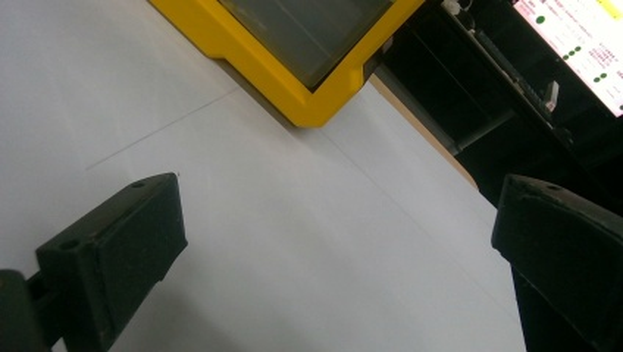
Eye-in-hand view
> In three-dimensional space, how far apart are the point at (x=254, y=222) and the point at (x=569, y=123)? [cm] A rough figure will do. Number only.
157
> I'd like to know which is nearer the camera: the point at (x=585, y=147) or the point at (x=582, y=163).
point at (x=582, y=163)
> From where this photo was taken, how far away is the point at (x=420, y=94)? [cm] A rough figure will do. Number only.
159
> If you measured from the camera, would the point at (x=534, y=297) or the point at (x=569, y=123) be closer?
point at (x=534, y=297)
> Where along the depth axis is the point at (x=472, y=282), counting from the camera? [cm] A rough figure will do. Number only.
24
> please estimate depth for the point at (x=254, y=222)
[cm] A rough figure will do. Number only.
15
> how far away is the point at (x=585, y=147) from the point at (x=420, y=94)
[cm] A rough figure will do. Number only.
70
> How far would I have to move to get from the point at (x=534, y=297) to the point at (x=472, y=282) in a straight line? [cm] A rough figure will do. Number only.
18
